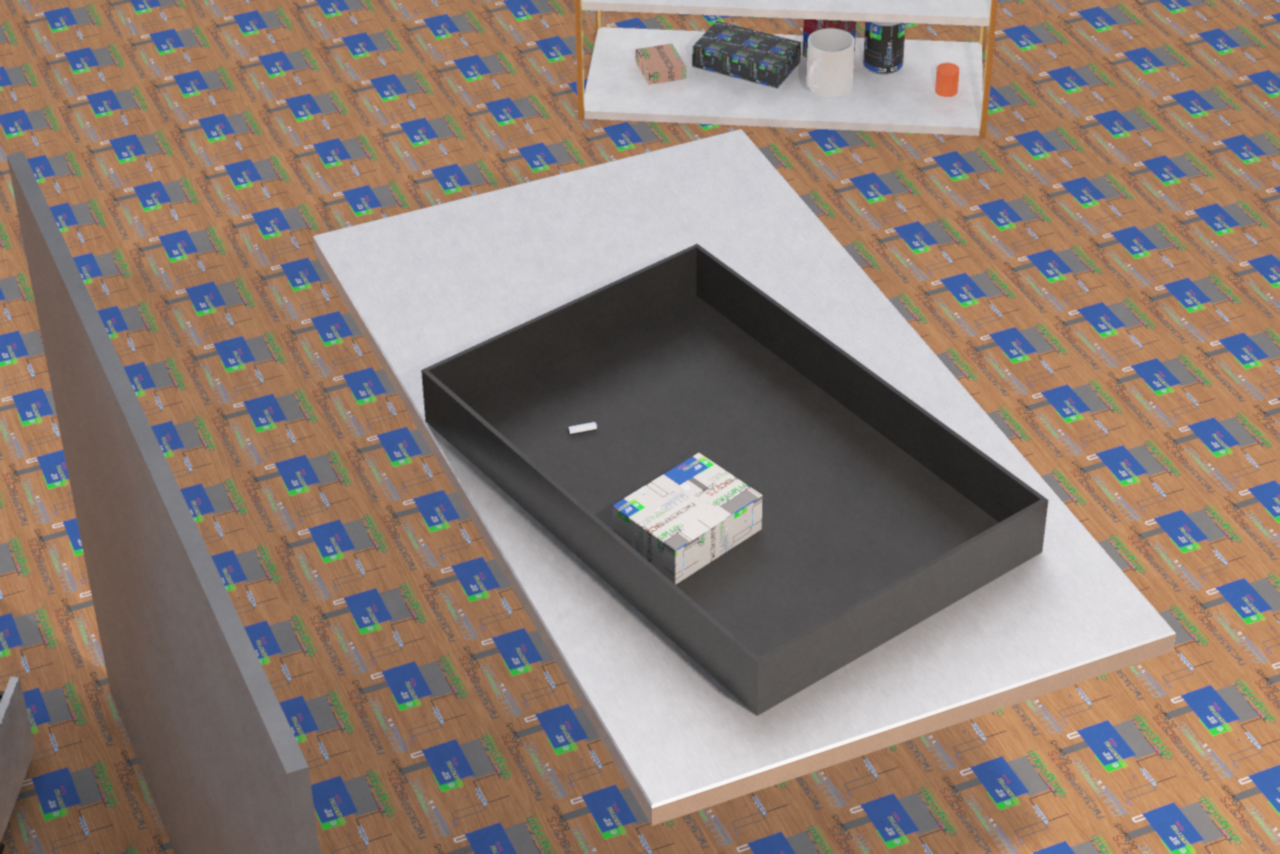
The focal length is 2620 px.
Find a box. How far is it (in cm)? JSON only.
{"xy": [688, 517], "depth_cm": 280.0}
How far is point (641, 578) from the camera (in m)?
2.730
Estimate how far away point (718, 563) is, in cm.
281.7
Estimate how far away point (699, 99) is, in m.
4.765
